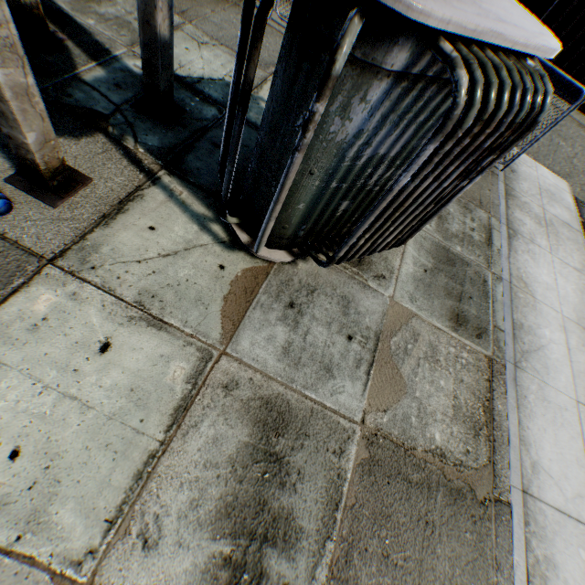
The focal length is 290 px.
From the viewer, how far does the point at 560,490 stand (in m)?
4.10

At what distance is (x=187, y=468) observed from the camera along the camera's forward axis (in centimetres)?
277

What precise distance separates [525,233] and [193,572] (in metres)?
8.85

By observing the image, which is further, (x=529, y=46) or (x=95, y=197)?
(x=95, y=197)

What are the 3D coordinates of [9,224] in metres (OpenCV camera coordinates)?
(-3.10, -0.75, 3.21)

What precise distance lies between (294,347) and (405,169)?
232cm

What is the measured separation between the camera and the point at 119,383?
289 centimetres

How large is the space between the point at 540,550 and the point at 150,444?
4.80 m

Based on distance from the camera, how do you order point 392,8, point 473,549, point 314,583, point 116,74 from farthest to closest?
1. point 116,74
2. point 473,549
3. point 314,583
4. point 392,8

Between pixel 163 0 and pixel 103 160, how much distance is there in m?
2.05

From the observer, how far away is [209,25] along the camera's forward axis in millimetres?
6488

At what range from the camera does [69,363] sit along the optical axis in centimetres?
283

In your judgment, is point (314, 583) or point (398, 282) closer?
point (314, 583)

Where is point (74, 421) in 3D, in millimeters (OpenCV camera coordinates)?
(-1970, 1169, 2643)

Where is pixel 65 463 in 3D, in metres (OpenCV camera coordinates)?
(-1.94, 1.46, 2.50)

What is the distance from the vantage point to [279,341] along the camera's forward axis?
3.67 m

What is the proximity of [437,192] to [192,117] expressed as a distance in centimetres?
417

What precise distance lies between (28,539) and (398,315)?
181 inches

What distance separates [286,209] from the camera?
337 cm

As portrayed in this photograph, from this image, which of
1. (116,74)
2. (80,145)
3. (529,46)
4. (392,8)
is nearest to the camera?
(392,8)

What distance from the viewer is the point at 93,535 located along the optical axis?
2365 millimetres

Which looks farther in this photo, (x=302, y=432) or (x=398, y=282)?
(x=398, y=282)

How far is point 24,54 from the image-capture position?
2490 millimetres
